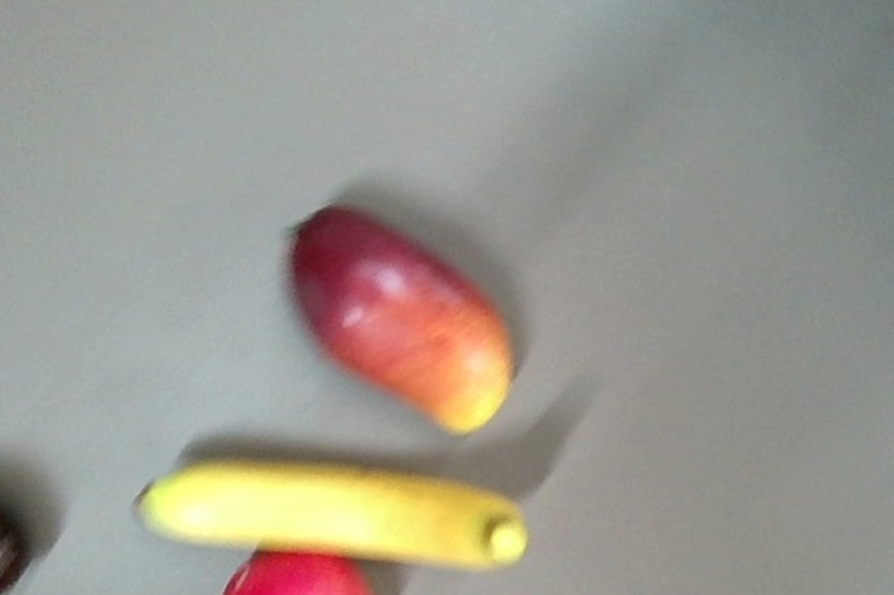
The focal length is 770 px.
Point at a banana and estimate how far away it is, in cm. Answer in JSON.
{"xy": [333, 515], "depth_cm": 37.2}
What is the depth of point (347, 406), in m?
0.395
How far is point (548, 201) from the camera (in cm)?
36.7
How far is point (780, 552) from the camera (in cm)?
42.4
